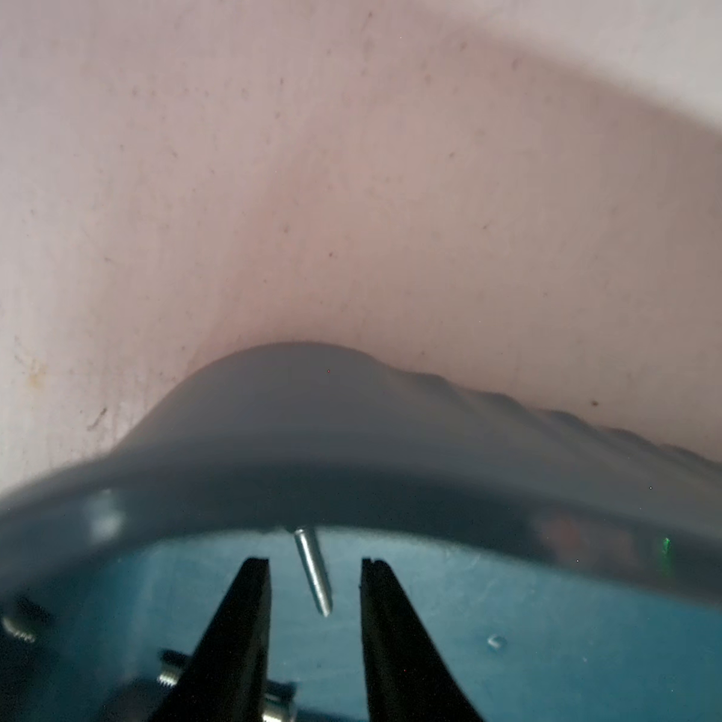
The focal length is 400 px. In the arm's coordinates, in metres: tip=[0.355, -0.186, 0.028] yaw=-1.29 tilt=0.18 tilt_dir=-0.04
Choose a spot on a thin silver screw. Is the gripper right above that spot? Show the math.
Thin silver screw: at (313, 573)
Going straight down, the gripper lands at: (308, 535)
Error right in the image ≈ 0.002 m
Error up in the image ≈ -0.012 m
Image right, in the arm's axes = (cos(yaw), sin(yaw)) = (cos(-1.29), sin(-1.29)) = (0.277, -0.961)
Image up, in the arm's axes = (-sin(yaw), cos(yaw)) = (0.961, 0.277)
Move = error right × image right + error up × image up = 0.002 × (0.277, -0.961) + (-0.012) × (0.961, 0.277) = (-0.011, -0.005) m
Goal = tip + move = (0.355, -0.186) + (-0.011, -0.005) = (0.344, -0.191) m
Distance to move = √((-0.011)² + (-0.005)²) = 0.012 m
Lined up (within 0.02 m)? 0.012 < 0.02, so yes
